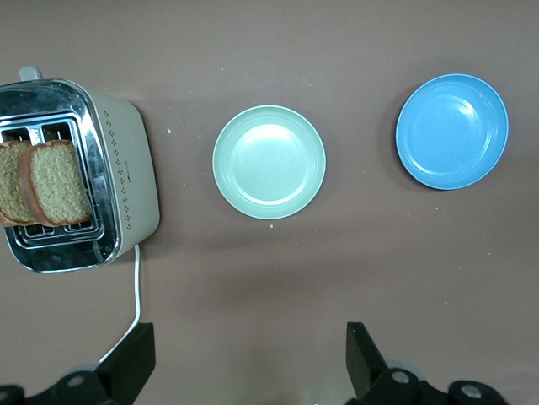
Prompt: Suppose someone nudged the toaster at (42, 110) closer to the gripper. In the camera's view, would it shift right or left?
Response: right

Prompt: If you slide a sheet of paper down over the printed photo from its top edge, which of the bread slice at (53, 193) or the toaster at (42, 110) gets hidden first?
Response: the toaster

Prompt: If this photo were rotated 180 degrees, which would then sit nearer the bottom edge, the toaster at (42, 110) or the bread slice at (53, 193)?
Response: the toaster

